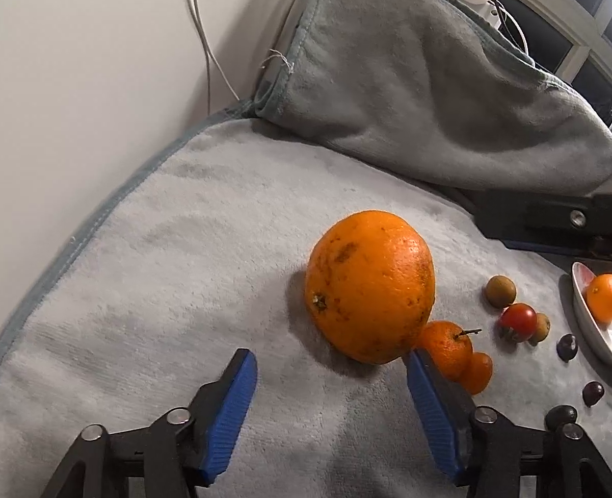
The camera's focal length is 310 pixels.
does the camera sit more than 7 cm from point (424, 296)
Yep.

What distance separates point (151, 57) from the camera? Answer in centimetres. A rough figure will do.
16

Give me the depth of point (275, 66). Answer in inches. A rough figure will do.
9

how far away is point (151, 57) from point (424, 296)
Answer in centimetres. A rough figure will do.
21

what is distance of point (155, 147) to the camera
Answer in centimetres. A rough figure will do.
22

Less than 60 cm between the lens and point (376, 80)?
Yep.

